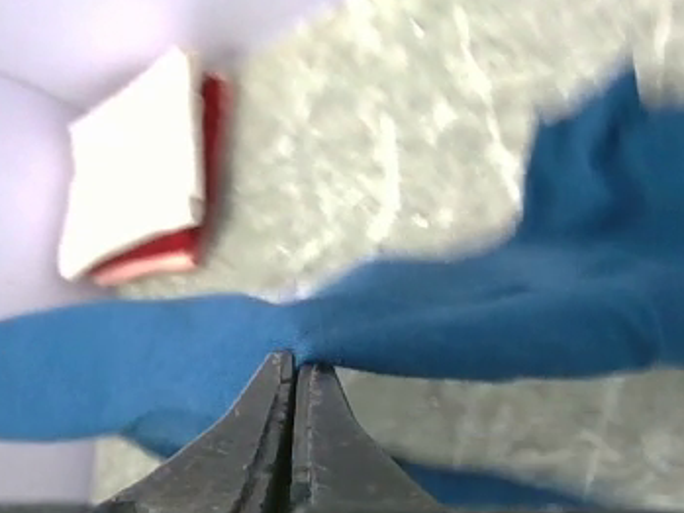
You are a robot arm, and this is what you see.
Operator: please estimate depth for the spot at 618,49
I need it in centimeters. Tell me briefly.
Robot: Looks like 58.3 centimeters.
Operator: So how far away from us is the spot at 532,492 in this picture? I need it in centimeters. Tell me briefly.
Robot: 53.0 centimeters.
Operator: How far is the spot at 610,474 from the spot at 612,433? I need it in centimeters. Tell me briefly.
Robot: Straight line: 2.6 centimeters.
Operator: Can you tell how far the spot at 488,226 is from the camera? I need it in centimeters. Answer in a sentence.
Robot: The depth is 62.0 centimeters.
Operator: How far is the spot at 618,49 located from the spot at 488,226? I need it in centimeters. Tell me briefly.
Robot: Around 16.3 centimeters, point to point.
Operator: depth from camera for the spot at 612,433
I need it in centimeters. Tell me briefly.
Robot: Maybe 50.5 centimeters.
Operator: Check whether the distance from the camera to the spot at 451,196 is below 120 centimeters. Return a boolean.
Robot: True
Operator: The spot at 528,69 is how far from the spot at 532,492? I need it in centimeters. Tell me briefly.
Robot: Around 33.5 centimeters.
